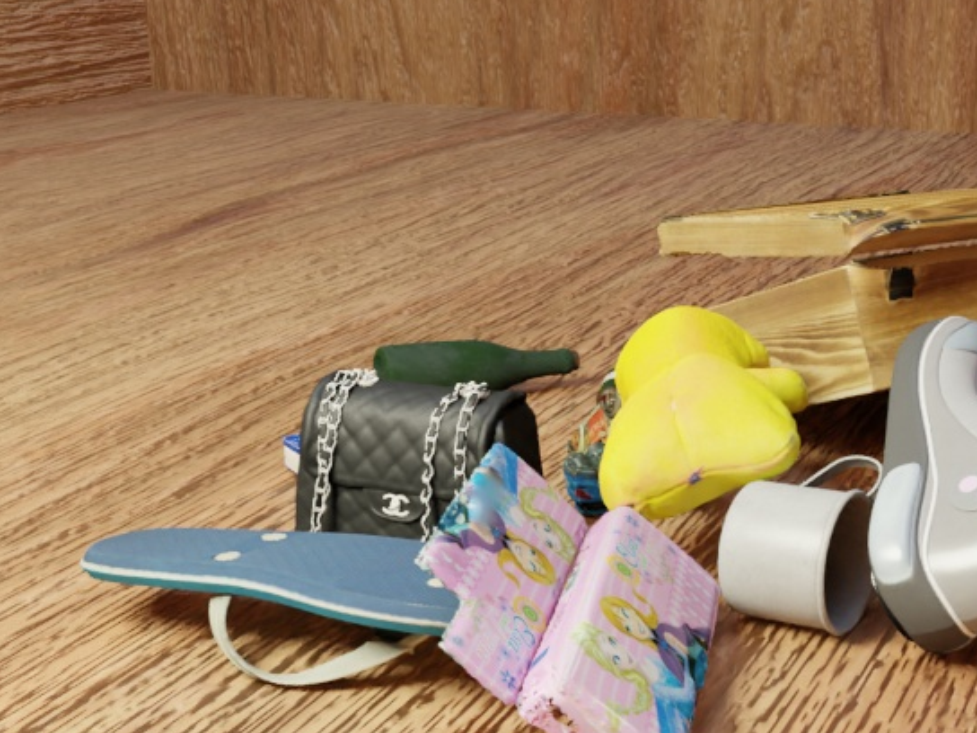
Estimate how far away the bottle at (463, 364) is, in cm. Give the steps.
Edges: (372, 358), (576, 369)
Real size ≈ 17.1 cm
Size in the image = √((576 - 372)² + (369 - 358)²) = 204 px
Focal length ≈ 1650 px
Depth = focal length × real size / size in the image = 1650 × 17.1 / 204 = 138.3 cm
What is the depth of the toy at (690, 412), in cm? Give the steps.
Edges: (677, 306), (677, 516)
Real size ≈ 13.5 cm
Size in the image = 516 - 306 = 210 px
Depth = focal length × real size / size in the image = 1650 × 13.5 / 210 = 106.1 cm
